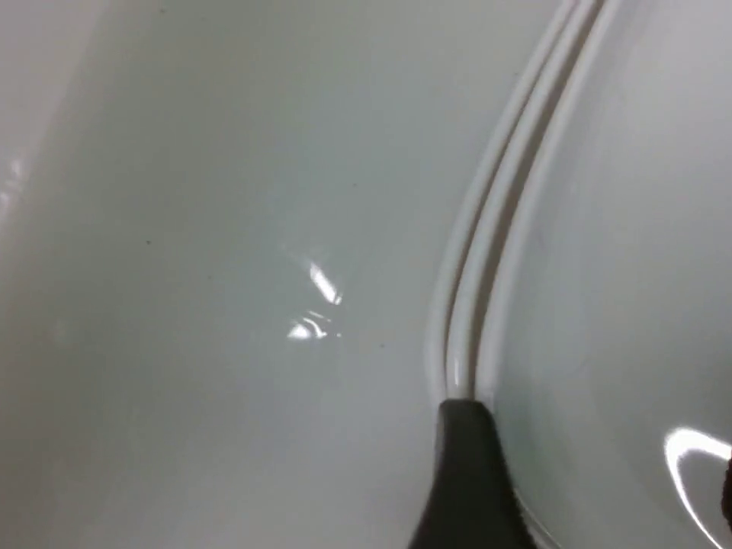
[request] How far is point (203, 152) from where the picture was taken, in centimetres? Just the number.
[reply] 15.5
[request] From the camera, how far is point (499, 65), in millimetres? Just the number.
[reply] 174
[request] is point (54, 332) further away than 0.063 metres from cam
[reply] yes
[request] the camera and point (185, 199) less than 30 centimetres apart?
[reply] yes
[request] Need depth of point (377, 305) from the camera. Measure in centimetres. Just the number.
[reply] 16.6
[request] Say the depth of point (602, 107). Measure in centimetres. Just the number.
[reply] 17.7
